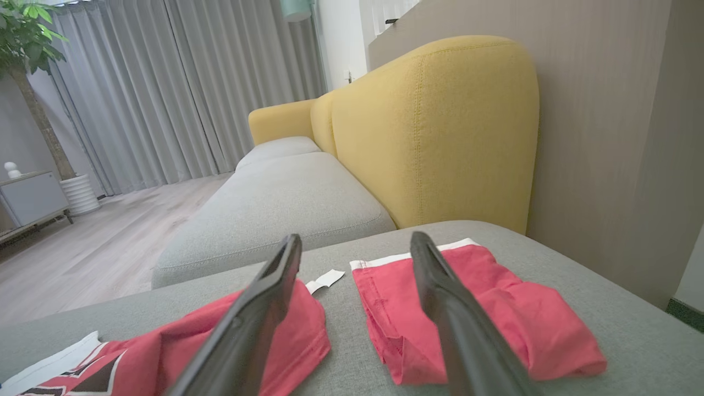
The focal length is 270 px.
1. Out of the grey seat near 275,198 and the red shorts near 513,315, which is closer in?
The red shorts is closest.
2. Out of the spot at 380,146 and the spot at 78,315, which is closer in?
The spot at 78,315 is closest.
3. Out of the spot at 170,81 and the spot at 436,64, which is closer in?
The spot at 436,64 is closest.
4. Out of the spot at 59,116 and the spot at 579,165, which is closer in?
The spot at 579,165 is closest.
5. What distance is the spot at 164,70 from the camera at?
Estimated at 114.6 inches.
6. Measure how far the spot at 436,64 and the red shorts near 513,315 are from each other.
roughly 18.6 inches
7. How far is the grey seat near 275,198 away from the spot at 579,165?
I'd say 27.7 inches.
